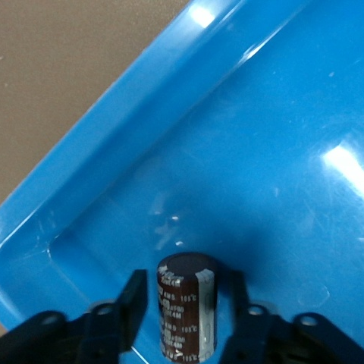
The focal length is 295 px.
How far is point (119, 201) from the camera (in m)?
0.154
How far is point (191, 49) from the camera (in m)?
0.104
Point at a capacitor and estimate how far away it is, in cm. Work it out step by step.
Position in the image: (186, 311)
Opposite edges: (158, 308), (215, 308)
Apparent size = 215 - 158 = 57 px
Real size ≈ 2.6 cm
Depth = focal length * real size / apparent size = 295 * 2.6 / 57 = 13.5 cm
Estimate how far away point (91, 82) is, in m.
0.145
